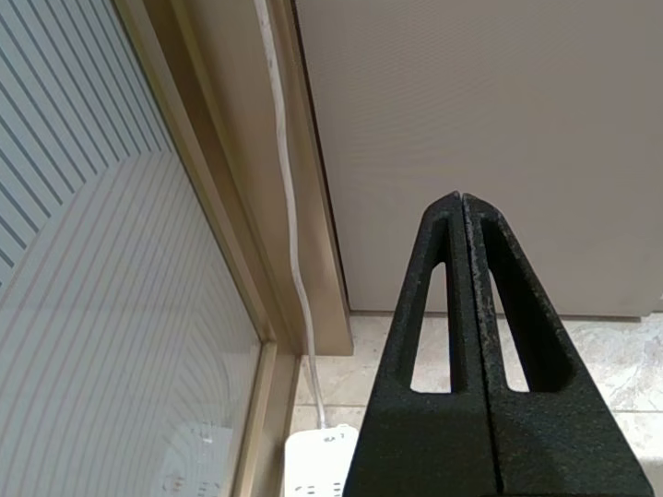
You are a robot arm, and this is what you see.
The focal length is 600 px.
| the power strip near 312,488 camera range | 68.8 centimetres |
| the point at 140,55 camera range | 39.1 centimetres |
| the point at 15,17 camera range | 28.8 centimetres |
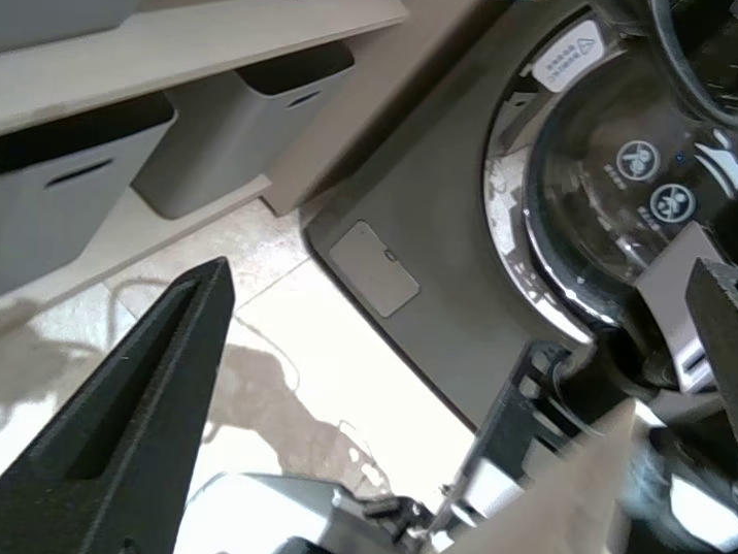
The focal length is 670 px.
| the washing machine door near 623,186 camera range | 89.3 centimetres |
| the point at 427,129 camera range | 102.3 centimetres |
| the point at 289,188 camera range | 119.8 centimetres |
